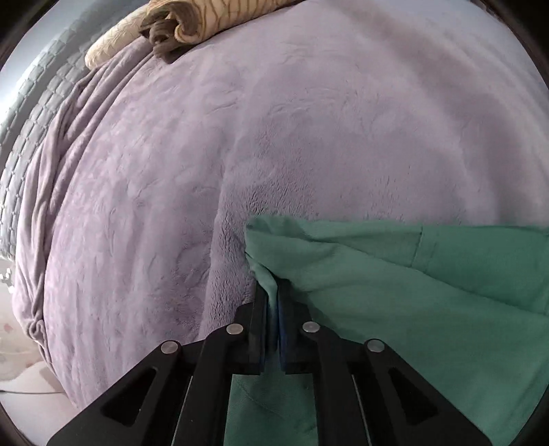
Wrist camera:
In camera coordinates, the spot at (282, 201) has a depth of 132 millimetres.
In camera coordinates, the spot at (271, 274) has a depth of 115 millimetres.
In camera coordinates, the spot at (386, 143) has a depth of 113 millimetres.
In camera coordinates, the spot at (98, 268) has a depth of 196 millimetres.
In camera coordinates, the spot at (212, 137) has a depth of 171 millimetres.
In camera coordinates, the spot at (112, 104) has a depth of 320 millimetres.
